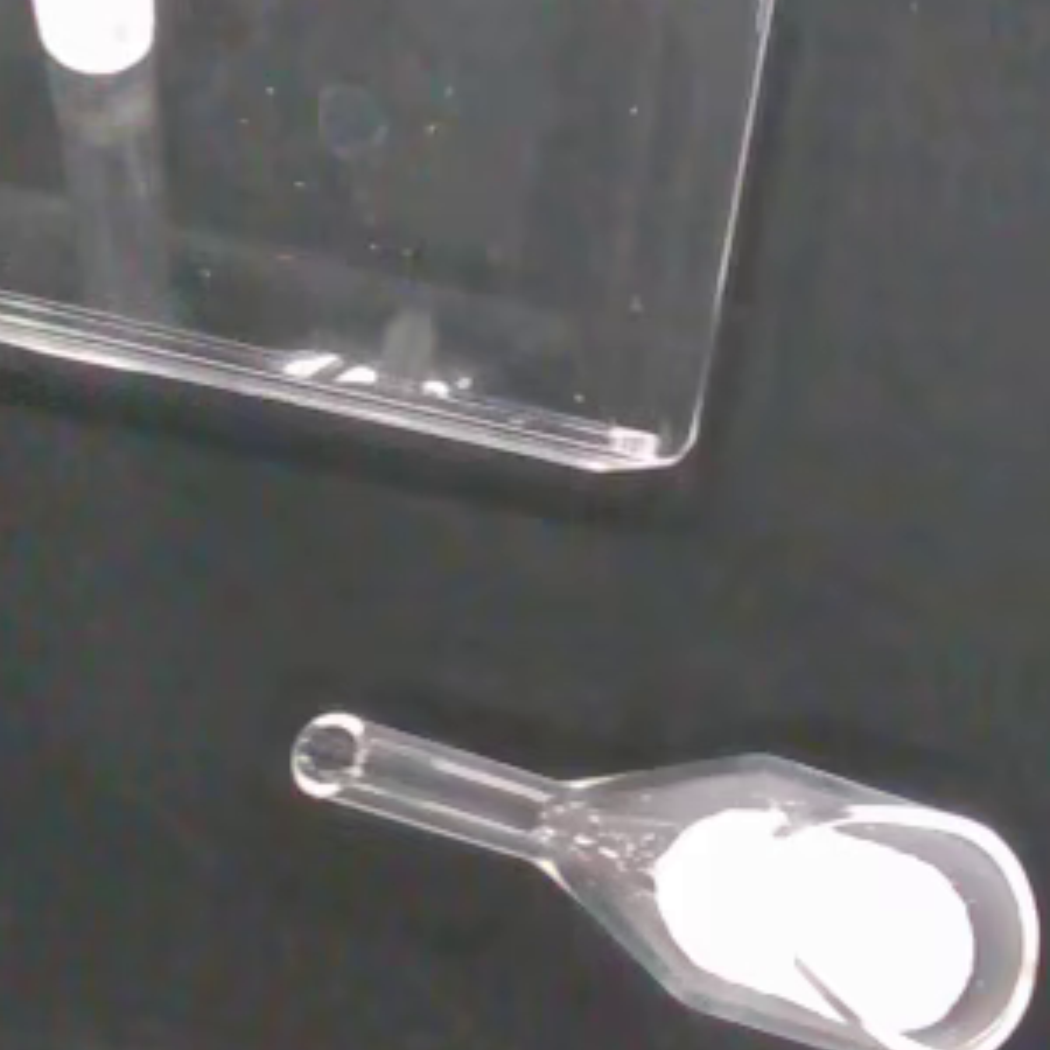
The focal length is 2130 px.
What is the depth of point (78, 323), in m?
0.31
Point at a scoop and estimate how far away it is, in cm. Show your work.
Position in the image: (810, 908)
Opposite edges: (300, 741), (1035, 981)
Size in the image = √((1035 - 300)² + (981 - 741)²) = 773 px
True size ≈ 10.8 cm
Depth = focal length × true size / size in the image = 2130 × 10.8 / 773 = 29.8 cm
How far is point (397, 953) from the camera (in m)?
0.29
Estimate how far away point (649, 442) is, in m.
0.33
